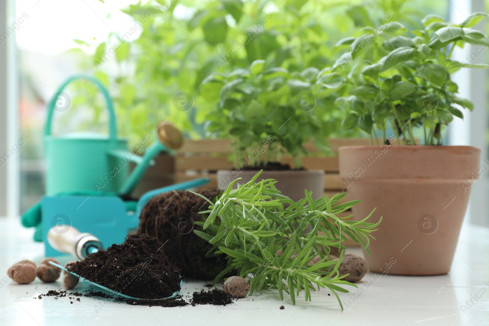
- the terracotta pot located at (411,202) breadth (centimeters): 13.3
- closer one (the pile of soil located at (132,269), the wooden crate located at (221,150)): pile of soil
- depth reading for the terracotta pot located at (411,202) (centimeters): 57.2
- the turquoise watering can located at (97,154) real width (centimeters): 19.1
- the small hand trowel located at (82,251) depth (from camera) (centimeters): 58.8
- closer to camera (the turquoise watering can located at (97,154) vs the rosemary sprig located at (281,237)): rosemary sprig
